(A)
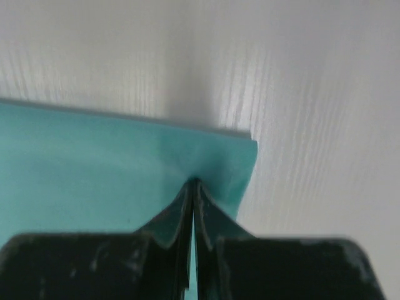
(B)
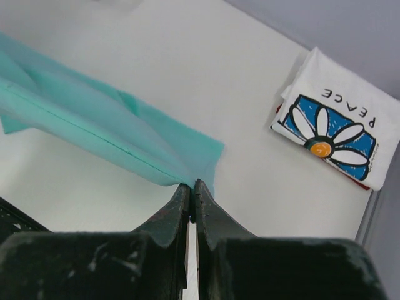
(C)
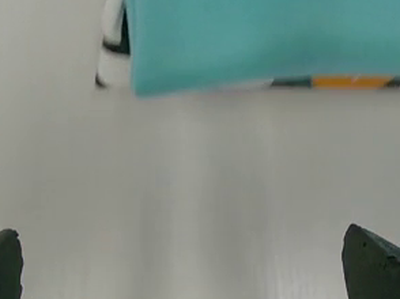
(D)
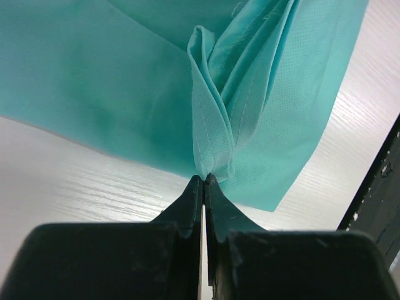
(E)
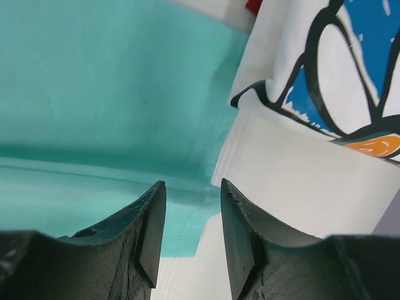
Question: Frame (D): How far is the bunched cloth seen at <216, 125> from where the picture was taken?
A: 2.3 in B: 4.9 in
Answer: B

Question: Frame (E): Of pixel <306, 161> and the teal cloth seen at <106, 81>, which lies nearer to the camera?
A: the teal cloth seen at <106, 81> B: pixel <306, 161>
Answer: A

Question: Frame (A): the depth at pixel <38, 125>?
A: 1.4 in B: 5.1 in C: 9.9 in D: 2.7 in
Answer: B

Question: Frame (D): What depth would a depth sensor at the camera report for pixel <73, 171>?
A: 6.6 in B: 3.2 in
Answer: A

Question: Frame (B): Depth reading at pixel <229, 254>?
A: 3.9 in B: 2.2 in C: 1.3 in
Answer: C

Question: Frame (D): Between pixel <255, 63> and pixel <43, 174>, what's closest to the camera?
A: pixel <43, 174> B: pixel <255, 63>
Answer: B

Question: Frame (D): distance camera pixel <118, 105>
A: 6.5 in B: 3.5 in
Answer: A

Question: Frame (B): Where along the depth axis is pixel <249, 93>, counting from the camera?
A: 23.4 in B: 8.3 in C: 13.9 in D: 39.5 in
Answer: A

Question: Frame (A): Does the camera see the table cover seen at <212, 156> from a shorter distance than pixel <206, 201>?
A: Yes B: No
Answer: B

